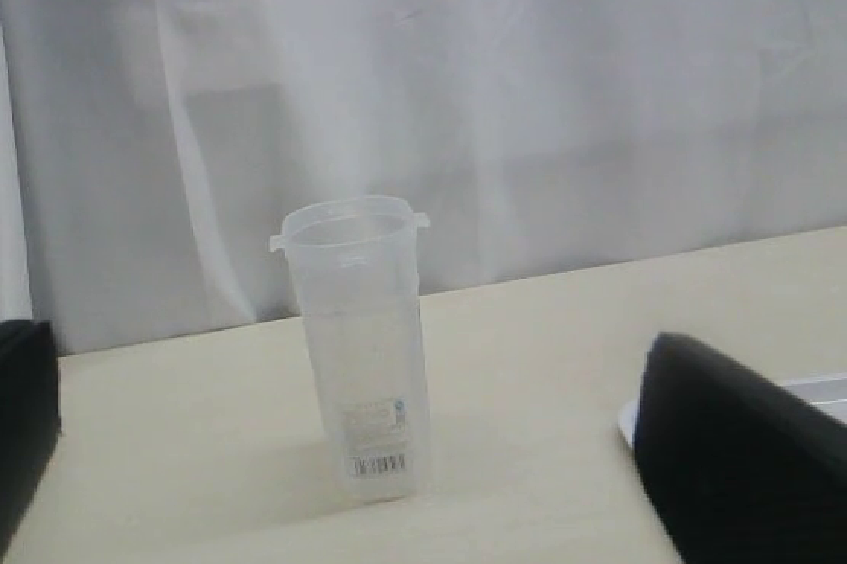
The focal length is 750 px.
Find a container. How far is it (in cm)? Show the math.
Position in the image: (360, 354)
Endpoints: (349, 198), (349, 491)
Apparent size = 491 - 198 = 293 px
True size ≈ 17.5 cm
Distance from the camera = focal length · true size / apparent size = 750 · 17.5 / 293 = 44.8 cm
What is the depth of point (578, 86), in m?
0.657
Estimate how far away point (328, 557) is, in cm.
41.3
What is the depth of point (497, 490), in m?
0.445
